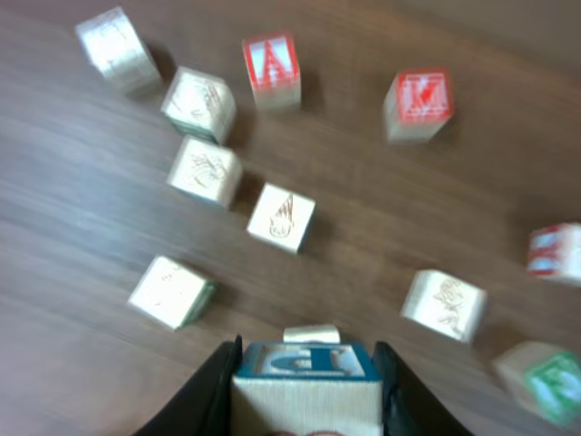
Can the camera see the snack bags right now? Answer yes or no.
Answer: No
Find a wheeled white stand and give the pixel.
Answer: This image doesn't seem to have a wheeled white stand in it.
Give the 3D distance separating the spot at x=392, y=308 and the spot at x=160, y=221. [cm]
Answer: roughly 15.7 centimetres
